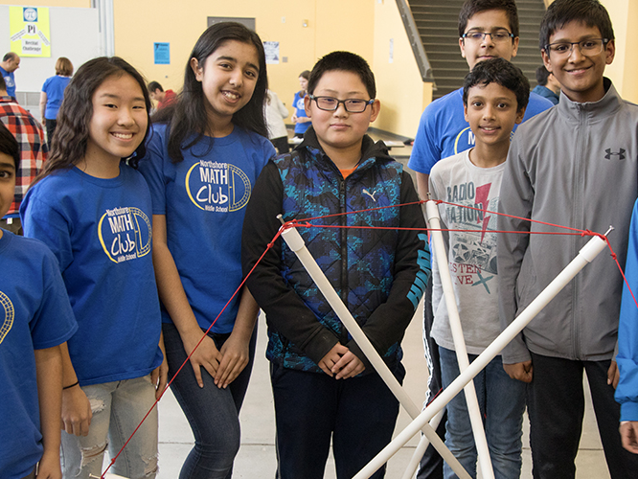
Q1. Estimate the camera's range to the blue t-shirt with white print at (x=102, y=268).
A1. 1.80 m.

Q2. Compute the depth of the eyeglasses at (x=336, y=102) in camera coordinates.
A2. 1.91 m.

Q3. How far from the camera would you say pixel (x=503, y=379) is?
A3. 2.11 m.

